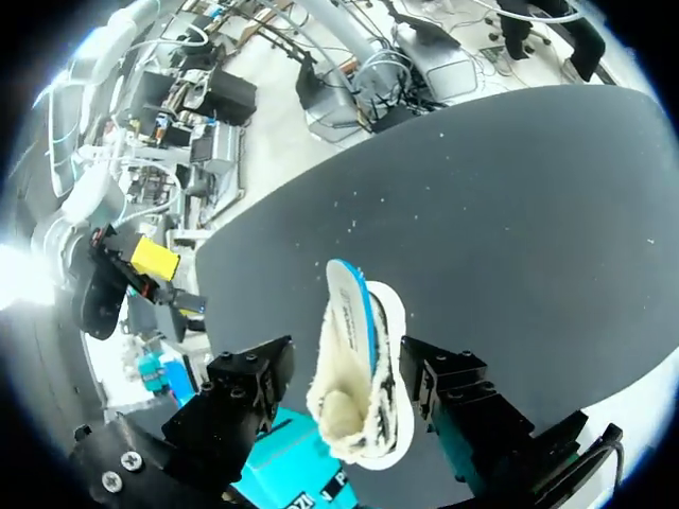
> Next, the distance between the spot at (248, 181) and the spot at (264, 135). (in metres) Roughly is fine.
~0.40 metres.
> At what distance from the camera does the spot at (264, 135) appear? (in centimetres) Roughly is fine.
~151 centimetres.
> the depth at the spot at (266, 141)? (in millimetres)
~1490 millimetres.
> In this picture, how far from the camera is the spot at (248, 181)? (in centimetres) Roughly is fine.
~160 centimetres.
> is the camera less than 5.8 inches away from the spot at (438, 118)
No.
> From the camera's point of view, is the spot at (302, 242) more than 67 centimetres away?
No.
